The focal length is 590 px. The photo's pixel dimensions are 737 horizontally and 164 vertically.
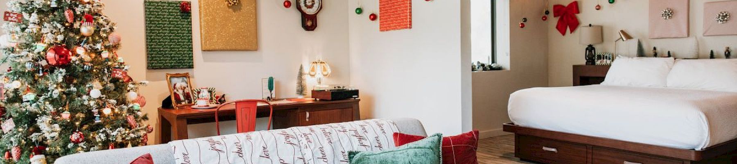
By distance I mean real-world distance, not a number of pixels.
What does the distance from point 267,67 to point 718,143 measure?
3.82 meters

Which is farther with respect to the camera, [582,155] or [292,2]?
[292,2]

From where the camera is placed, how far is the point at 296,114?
17.2ft

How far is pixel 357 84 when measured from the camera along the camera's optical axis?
6.20m

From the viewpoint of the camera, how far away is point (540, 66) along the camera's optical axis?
7.21 m

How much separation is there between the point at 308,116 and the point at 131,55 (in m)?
1.59

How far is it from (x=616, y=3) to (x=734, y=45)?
130cm

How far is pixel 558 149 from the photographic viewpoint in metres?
4.80

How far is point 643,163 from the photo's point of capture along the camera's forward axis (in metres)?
4.22

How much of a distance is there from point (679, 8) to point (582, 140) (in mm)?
2221

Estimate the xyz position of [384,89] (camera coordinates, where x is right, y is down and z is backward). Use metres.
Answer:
(0.16, 0.07, -5.80)

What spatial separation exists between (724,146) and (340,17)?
3.63 meters

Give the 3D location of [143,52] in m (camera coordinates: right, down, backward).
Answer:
(-1.93, -0.25, -5.03)

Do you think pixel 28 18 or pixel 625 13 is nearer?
pixel 28 18

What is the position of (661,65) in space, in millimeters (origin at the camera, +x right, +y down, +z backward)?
(2705, -150, -5441)

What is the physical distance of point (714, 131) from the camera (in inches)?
154

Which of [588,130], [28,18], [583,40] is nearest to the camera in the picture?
[28,18]

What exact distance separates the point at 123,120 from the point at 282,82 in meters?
1.96

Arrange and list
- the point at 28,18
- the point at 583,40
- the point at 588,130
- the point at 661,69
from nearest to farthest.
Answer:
1. the point at 28,18
2. the point at 588,130
3. the point at 661,69
4. the point at 583,40

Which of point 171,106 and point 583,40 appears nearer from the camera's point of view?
point 171,106

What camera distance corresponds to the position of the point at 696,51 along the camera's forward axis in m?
5.75

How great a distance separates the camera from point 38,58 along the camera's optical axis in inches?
147

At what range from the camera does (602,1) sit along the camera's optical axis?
6.61 meters
